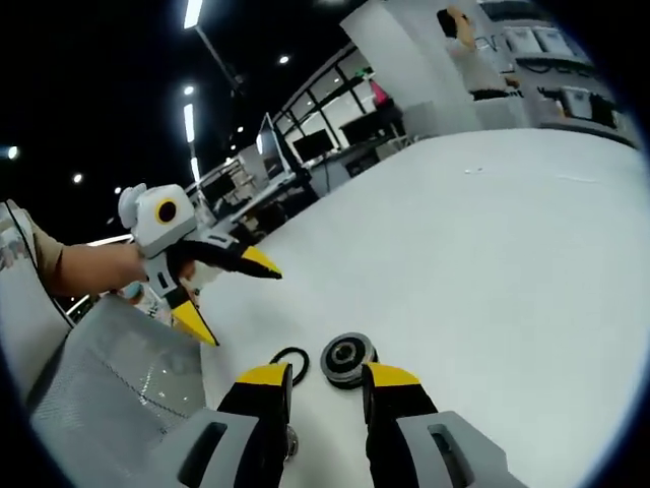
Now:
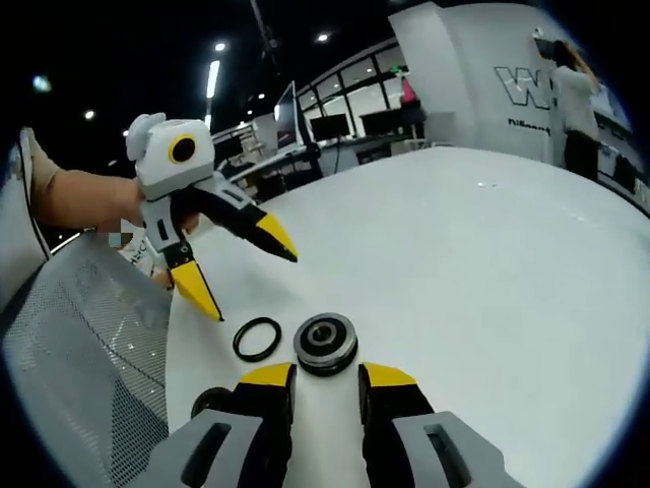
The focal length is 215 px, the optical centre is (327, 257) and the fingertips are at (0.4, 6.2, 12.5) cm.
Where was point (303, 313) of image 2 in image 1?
[324, 337]
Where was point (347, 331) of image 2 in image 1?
[366, 347]
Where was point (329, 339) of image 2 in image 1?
[350, 356]
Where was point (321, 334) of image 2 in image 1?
[343, 353]
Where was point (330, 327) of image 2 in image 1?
[350, 346]
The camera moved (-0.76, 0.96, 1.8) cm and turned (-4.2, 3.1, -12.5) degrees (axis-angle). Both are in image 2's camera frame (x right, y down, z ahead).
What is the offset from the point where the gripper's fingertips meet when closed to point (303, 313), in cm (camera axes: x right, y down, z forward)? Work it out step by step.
In image 1: (324, 337)
Lens distortion: small
Corrected for the turn = (324, 337) rotated by (4.2, -3.1, 12.5) degrees = (297, 316)
Shift in x = 297 − 303 = -6 px, too small to triangulate
Depth by eye ≈ 18.3 cm
Right of the camera ≈ -2.2 cm
Down from the camera ≈ 4.9 cm
Offset = (right, down, depth) − fingertips = (-2.2, 4.9, 18.3) − (0.4, 6.2, 12.5) = (-2.6, -1.3, 5.8) cm
Between the fingers? no
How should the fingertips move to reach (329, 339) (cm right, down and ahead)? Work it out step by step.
In image 1: (350, 356)
Lens distortion: too large to triangulate
Depth by eye ≈ 13.2 cm
Right of the camera ≈ 0.1 cm
Down from the camera ≈ 5.3 cm
Offset = (right, down, depth) − fingertips = (0.1, 5.3, 13.2) − (0.4, 6.2, 12.5) = (-0.3, -0.9, 0.7) cm
Between the fingers? maybe
